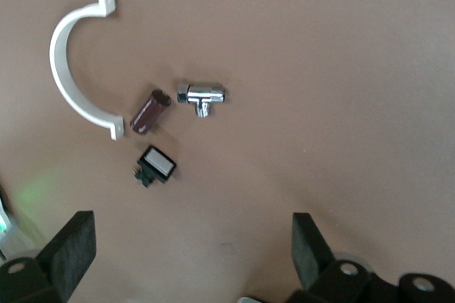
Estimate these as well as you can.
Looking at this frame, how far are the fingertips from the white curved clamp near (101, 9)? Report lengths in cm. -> 31.5 cm
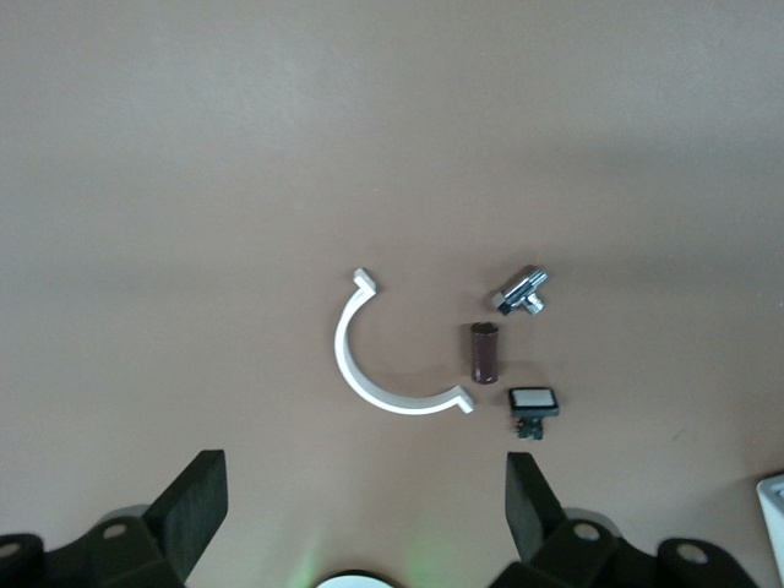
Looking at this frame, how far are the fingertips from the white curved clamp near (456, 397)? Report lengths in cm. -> 36.9 cm
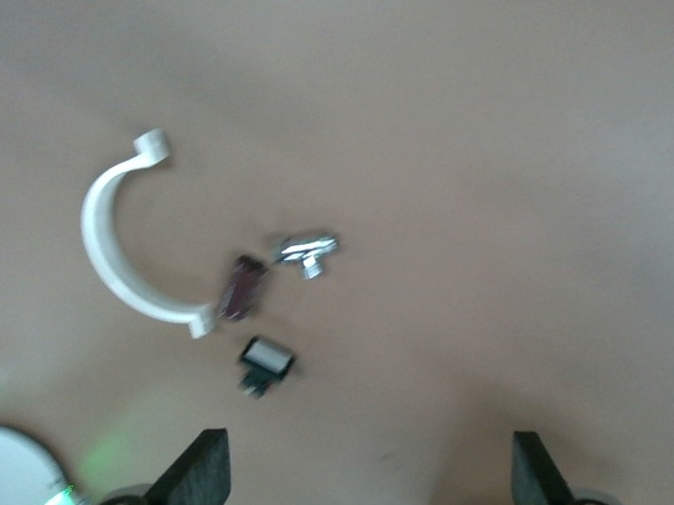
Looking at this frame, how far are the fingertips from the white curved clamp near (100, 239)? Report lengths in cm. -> 41.7 cm
